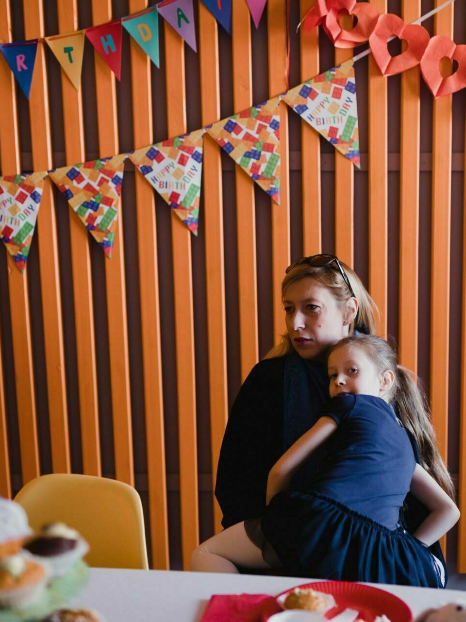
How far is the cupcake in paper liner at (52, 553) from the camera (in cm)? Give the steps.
Edges: (40, 530), (75, 565)
Real size ≈ 5.5 cm
Apparent size = √((75 − 40)² + (565 − 530)²) = 49 px
Focal length ≈ 600 px
Distance from the camera = focal length × real size ÷ apparent size = 600 × 5.5 ÷ 49 = 67.3 cm
